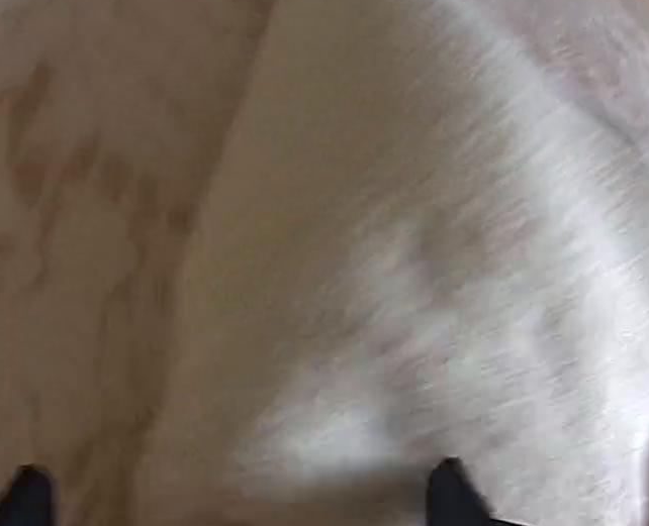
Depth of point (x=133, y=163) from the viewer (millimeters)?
roughly 169 mm
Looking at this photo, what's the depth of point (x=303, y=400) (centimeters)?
roughly 12.6 cm
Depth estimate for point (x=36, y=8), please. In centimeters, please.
roughly 16.9 cm
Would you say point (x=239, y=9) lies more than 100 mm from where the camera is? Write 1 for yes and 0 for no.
1
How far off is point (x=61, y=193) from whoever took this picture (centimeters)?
roughly 15.1 cm
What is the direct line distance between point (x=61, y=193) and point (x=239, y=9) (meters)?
roughly 0.116 m
